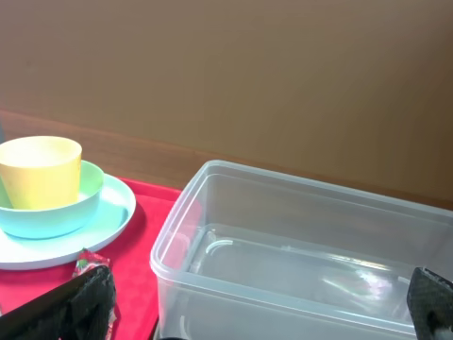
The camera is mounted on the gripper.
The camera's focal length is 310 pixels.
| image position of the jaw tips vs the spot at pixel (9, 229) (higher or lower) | lower |
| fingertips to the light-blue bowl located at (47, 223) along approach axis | 182 millimetres |
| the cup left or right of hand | left |
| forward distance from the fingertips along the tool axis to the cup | 209 millimetres |
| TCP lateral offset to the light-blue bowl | 217 millimetres to the left |
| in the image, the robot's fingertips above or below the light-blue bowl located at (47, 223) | below |
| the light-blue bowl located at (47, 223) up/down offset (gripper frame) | 106 millimetres down |
